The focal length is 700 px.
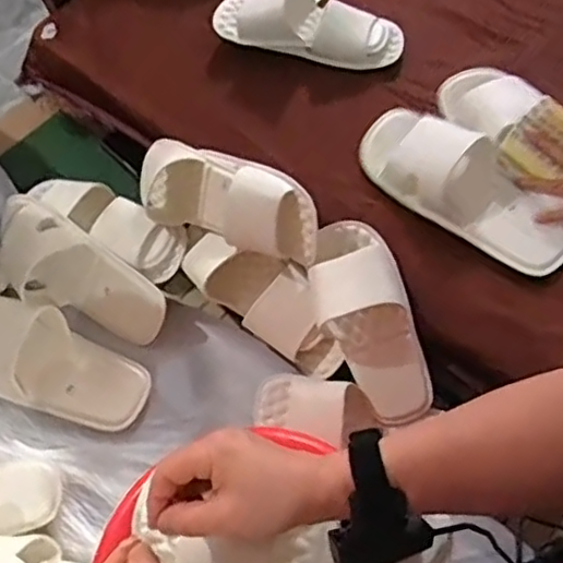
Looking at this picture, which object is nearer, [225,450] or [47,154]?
[225,450]

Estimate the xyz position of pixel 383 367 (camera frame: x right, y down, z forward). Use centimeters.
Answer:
(11.6, 9.8, 79.7)

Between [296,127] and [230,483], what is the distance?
1.803 ft

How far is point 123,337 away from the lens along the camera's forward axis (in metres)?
0.902

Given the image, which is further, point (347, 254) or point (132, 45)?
point (132, 45)

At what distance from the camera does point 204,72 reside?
954 millimetres

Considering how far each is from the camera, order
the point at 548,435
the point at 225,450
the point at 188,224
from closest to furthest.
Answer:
the point at 548,435, the point at 225,450, the point at 188,224

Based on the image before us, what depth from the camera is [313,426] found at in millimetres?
781

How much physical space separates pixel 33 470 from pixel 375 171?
1.733 feet

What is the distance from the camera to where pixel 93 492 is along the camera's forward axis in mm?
804

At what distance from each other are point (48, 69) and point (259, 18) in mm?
328

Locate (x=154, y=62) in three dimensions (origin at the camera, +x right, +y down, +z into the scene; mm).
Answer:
(-172, -296, 973)

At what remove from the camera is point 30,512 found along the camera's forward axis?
0.789 metres

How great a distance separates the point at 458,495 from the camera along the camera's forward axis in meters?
0.440

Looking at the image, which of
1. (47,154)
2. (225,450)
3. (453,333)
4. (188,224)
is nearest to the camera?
(225,450)

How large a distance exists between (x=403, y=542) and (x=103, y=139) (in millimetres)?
780

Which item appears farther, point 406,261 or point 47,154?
point 47,154

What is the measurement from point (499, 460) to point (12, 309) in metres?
0.680

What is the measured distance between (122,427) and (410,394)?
343 millimetres

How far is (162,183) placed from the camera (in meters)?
0.944

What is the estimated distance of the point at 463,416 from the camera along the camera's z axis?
44.1 cm

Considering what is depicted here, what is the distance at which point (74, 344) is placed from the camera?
895 millimetres

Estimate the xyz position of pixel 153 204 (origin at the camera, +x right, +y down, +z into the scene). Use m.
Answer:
(-0.172, -0.103, 0.962)
